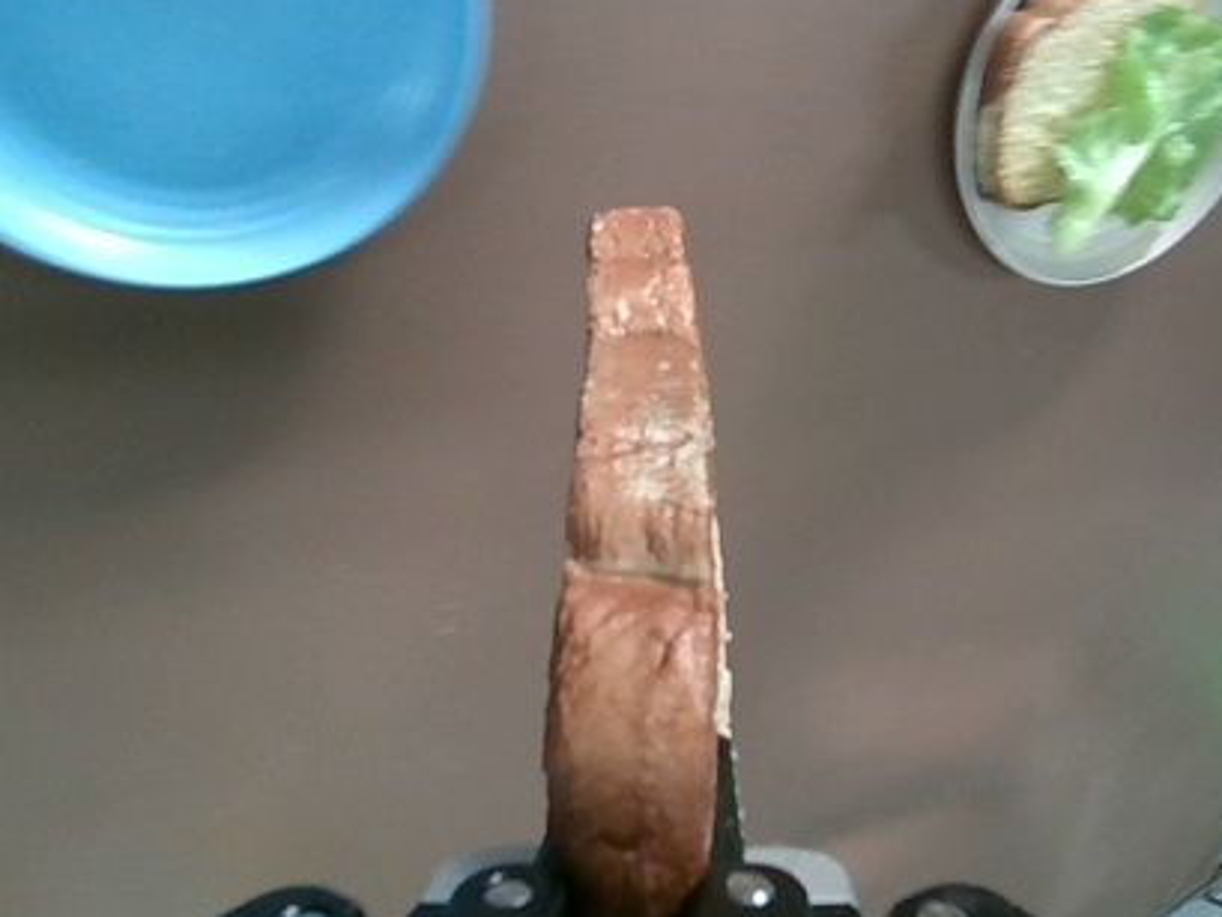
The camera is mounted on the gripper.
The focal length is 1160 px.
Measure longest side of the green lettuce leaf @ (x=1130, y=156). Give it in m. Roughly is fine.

around 0.13 m

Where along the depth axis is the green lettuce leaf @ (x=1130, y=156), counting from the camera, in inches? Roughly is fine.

Approximately 22 in.

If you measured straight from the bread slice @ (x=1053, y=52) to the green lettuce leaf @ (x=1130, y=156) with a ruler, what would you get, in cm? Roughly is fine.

Roughly 8 cm.

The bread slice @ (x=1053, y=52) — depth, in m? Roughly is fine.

0.52 m from the camera.

